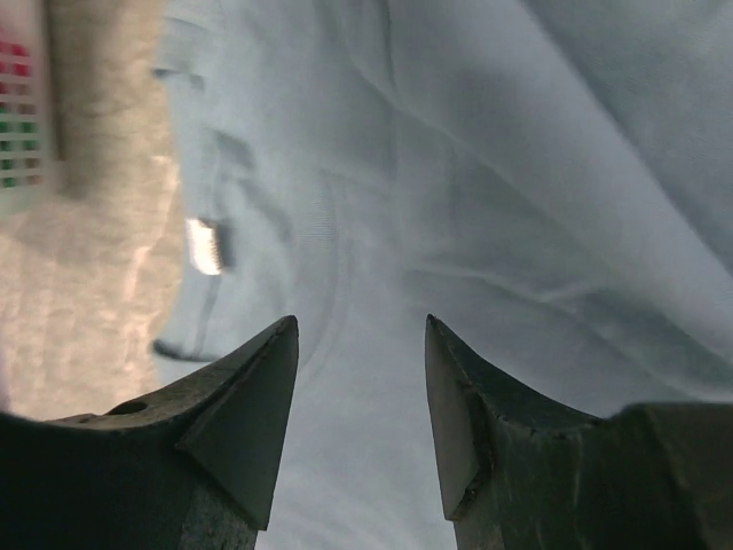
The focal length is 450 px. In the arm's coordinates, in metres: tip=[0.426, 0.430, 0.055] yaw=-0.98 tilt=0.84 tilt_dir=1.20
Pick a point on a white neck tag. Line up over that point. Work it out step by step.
White neck tag: pixel (206, 246)
Where the gripper would land: (409, 304)
Offset right in the picture ≈ -0.106 m
Offset up in the picture ≈ 0.016 m
Picture right, in the arm's axes = (cos(yaw), sin(yaw)) = (cos(-0.98), sin(-0.98)) = (0.557, -0.830)
Picture up, in the arm's axes = (-sin(yaw), cos(yaw)) = (0.830, 0.557)
Move = offset right × picture right + offset up × picture up = -0.106 × (0.557, -0.830) + 0.016 × (0.830, 0.557) = (-0.046, 0.097) m
Target = tip + move = (0.426, 0.430) + (-0.046, 0.097) = (0.380, 0.527) m
Length of the move = √((-0.046)² + 0.097²) = 0.107 m
Lined up before the move (within 0.02 m)? 0.107 ≥ 0.02, so no
